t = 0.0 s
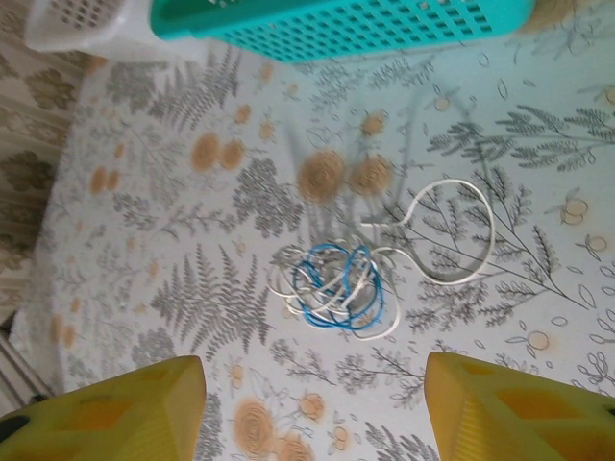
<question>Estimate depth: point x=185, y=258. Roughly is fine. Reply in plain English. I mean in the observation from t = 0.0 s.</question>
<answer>It's about 358 mm away.</answer>
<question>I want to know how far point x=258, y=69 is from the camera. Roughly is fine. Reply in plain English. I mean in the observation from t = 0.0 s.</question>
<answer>Estimated at 347 mm.</answer>
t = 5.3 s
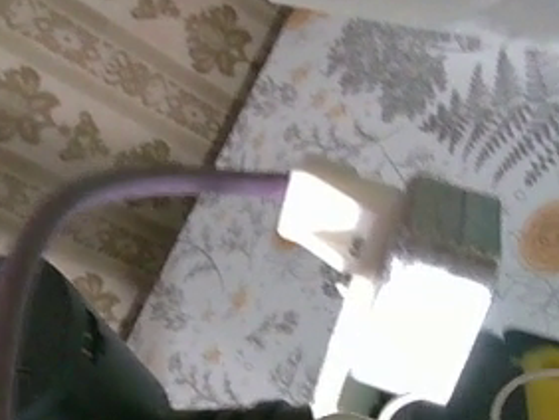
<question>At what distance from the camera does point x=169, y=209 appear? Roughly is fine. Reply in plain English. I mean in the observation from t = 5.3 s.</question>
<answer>I'd estimate 754 mm.</answer>
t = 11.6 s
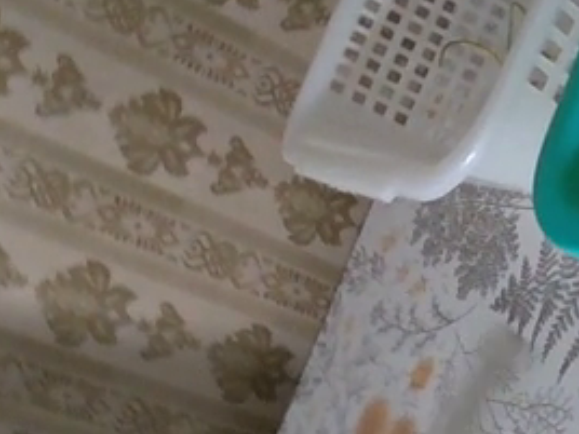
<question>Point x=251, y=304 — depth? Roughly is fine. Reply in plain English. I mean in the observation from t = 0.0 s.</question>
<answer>It's about 299 mm away.</answer>
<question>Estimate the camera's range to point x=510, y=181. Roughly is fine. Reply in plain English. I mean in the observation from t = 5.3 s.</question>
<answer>Close to 429 mm.</answer>
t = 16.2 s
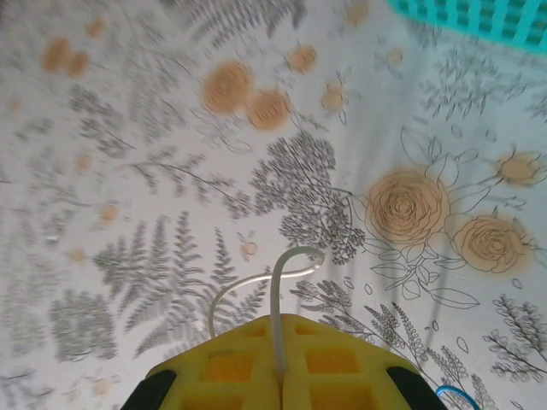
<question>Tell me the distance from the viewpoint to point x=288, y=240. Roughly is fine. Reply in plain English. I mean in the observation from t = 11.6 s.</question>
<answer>Its depth is about 711 mm.</answer>
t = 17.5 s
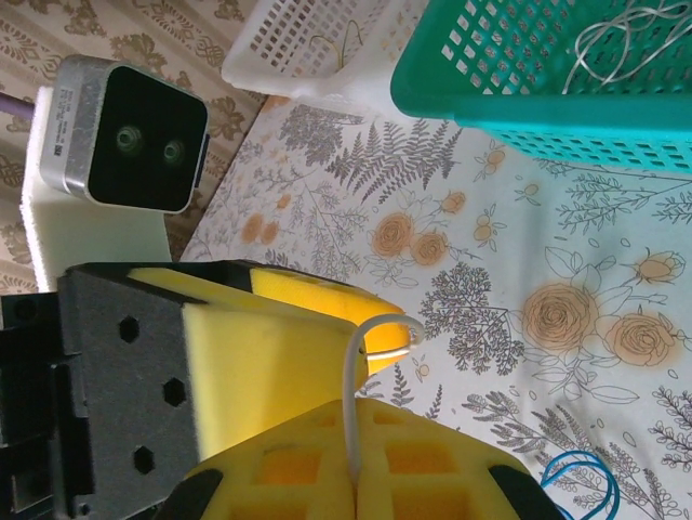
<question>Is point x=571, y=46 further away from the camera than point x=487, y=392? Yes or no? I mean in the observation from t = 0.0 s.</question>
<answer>Yes</answer>
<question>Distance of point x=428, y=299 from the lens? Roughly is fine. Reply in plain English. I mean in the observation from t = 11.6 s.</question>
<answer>Estimated at 498 mm.</answer>
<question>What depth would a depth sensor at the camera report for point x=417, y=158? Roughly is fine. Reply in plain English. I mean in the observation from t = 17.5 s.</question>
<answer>The camera is 363 mm from point x=417, y=158.</answer>
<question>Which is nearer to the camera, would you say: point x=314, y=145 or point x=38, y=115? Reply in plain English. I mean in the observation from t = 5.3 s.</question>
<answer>I'd say point x=314, y=145.</answer>
